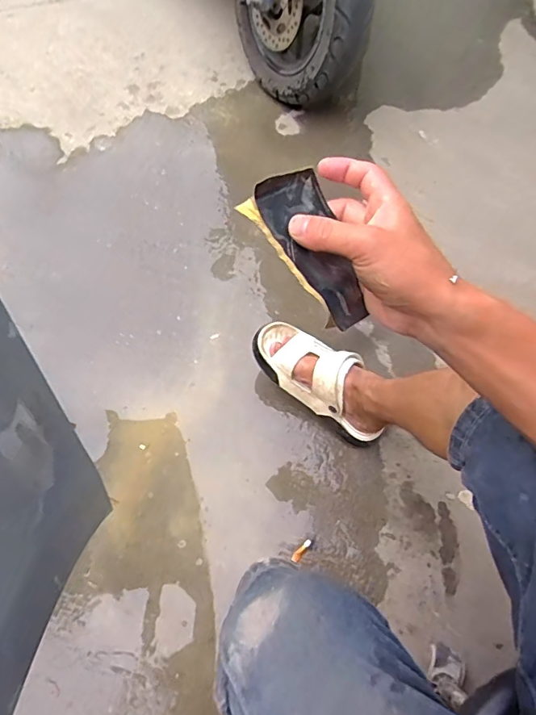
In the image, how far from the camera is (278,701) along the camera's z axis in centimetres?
30.6

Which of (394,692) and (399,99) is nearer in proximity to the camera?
(394,692)

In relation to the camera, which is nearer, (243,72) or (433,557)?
(433,557)

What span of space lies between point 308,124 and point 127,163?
1.362 feet

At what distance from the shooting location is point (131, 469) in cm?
79.5

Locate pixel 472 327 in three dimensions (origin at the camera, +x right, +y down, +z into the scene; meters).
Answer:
(0.128, -0.019, 0.308)

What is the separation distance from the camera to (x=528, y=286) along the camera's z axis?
0.95 metres

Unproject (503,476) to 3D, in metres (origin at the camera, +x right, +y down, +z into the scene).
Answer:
(0.182, 0.092, 0.381)

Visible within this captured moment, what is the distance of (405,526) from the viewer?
2.502 ft

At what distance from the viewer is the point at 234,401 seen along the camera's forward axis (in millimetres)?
847

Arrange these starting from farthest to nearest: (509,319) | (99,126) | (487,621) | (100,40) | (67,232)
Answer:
(100,40) → (99,126) → (67,232) → (487,621) → (509,319)

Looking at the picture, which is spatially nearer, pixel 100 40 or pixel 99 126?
pixel 99 126

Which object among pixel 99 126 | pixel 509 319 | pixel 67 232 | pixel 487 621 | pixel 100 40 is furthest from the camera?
pixel 100 40

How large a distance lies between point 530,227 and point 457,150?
244 millimetres

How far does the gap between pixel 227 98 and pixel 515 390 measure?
1.08 meters

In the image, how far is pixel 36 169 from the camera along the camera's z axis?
1.06 metres

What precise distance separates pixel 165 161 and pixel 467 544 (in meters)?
0.94

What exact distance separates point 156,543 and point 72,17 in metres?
1.31

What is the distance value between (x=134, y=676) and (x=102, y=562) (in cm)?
16.0

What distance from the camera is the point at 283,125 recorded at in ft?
3.70

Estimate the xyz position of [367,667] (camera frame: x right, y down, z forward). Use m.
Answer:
(0.065, 0.201, 0.318)

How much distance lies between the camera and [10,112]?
3.698 feet

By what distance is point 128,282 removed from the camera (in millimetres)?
932
